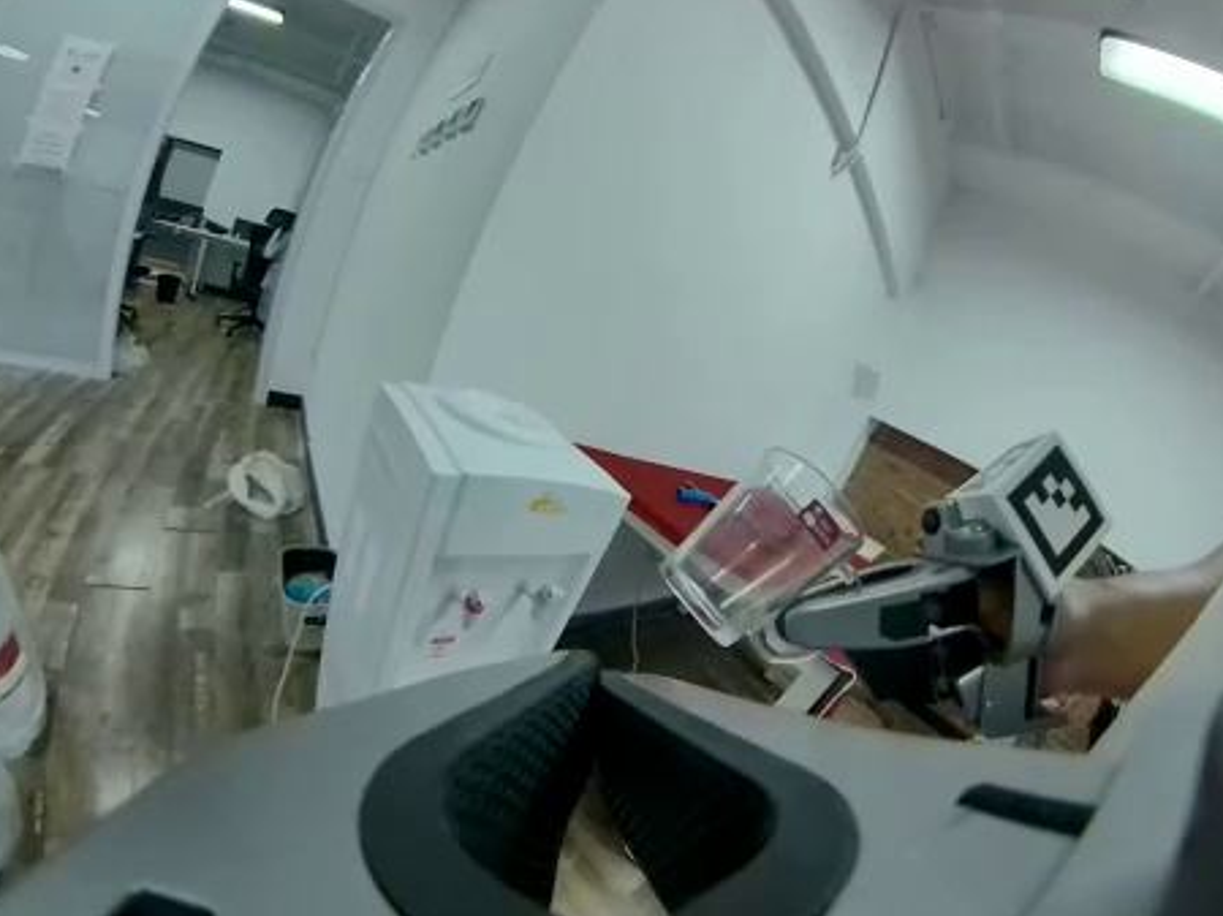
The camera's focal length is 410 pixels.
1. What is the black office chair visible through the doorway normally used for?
It is normally used for sitting at a desk while working.
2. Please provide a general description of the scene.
The photo shows an indoor space with white walls and wood-patterned flooring, where a white appliance with two taps stands near a red surface. A second gripping device bearing a black-and-white square marker holds a clear vessel on the right, while dark gripper jaws occupy the foreground. An open doorway on the left leads to a room with desks and office chairs.
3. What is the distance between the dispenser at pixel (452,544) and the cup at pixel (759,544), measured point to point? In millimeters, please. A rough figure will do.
314 mm
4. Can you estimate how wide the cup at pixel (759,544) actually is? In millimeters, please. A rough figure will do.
69 mm
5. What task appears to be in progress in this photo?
A clear glass is being held near a water dispenser, apparently in order to fill it with water.
